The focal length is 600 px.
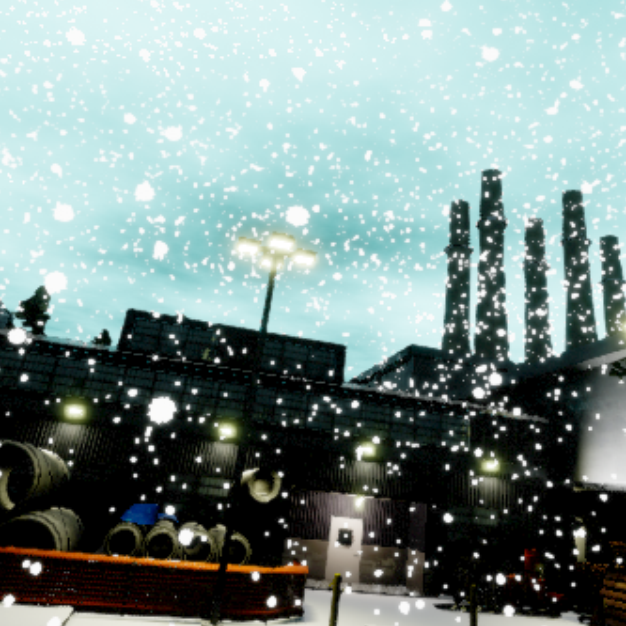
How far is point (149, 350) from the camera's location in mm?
29727

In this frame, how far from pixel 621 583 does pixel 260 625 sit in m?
12.5

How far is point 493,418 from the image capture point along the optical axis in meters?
29.2

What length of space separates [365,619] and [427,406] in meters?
10.9

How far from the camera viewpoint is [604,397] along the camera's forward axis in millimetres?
27353

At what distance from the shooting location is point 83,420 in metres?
25.5

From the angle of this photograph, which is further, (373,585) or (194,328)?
(194,328)

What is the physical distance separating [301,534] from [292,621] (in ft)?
32.9

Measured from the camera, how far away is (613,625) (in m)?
20.5

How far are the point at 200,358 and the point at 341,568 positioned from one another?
11.3 meters

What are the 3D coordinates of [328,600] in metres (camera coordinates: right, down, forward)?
(0.68, 9.72, 22.75)

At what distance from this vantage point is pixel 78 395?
2575cm

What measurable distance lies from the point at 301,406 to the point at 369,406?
3120 mm

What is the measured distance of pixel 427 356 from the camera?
51.0 metres

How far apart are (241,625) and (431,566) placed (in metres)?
12.4

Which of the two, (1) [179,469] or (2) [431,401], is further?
(2) [431,401]

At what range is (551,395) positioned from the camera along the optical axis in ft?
101

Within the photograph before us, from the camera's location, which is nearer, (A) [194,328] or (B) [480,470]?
(B) [480,470]

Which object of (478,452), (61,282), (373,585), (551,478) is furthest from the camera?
(551,478)

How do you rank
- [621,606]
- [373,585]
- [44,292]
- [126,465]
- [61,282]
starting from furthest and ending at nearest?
[44,292] → [373,585] → [126,465] → [621,606] → [61,282]

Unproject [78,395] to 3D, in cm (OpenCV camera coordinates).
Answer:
(-925, 306, 2575)

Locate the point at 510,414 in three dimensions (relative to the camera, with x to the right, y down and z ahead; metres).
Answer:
(9.58, 4.68, 29.25)

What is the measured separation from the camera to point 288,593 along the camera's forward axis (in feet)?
60.5
